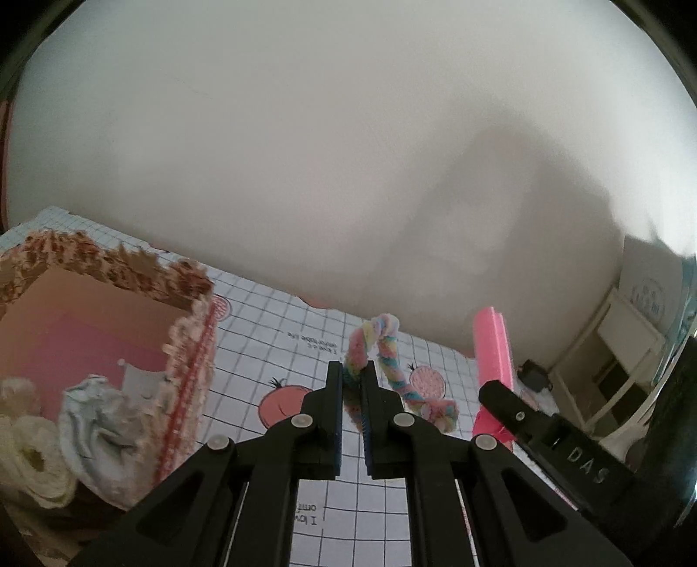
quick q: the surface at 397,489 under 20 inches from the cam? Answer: Yes
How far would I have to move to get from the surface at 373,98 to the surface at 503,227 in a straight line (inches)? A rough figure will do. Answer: Roughly 12 inches
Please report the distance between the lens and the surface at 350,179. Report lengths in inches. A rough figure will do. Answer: Roughly 15 inches
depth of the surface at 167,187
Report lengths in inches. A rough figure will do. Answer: Roughly 15 inches
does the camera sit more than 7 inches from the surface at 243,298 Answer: Yes
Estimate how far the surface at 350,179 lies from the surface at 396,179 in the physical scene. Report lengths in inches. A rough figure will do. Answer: Roughly 3 inches
